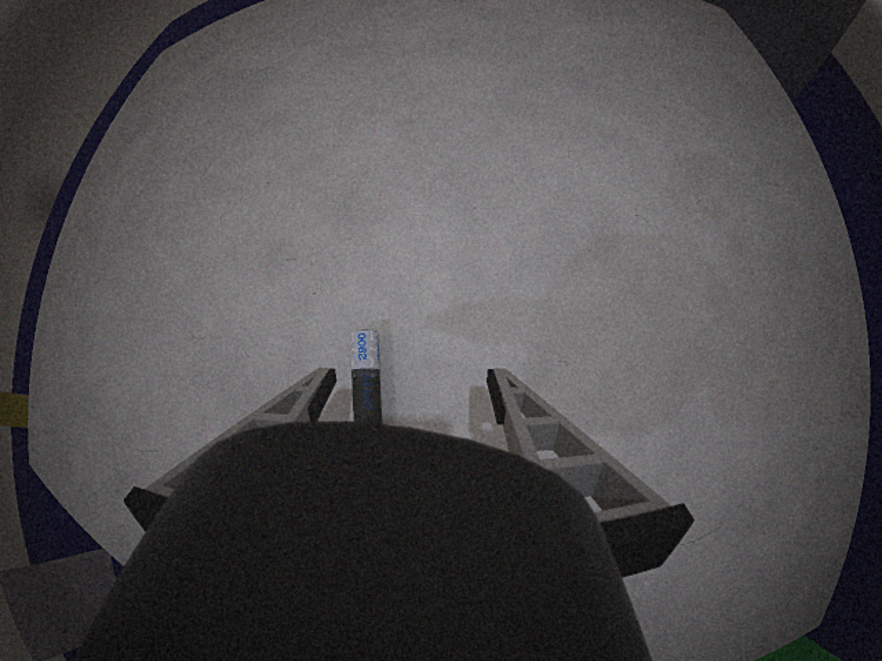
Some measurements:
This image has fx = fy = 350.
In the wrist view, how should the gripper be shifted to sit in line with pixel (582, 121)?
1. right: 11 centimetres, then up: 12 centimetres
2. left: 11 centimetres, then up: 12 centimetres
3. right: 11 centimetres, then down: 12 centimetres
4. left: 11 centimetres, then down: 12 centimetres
1
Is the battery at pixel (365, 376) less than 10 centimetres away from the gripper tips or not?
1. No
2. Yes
2
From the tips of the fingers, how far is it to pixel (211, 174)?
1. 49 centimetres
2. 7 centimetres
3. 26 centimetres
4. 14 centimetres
3
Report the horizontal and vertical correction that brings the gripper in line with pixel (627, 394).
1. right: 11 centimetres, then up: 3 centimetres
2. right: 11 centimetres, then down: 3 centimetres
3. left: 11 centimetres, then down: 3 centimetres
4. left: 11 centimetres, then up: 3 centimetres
2
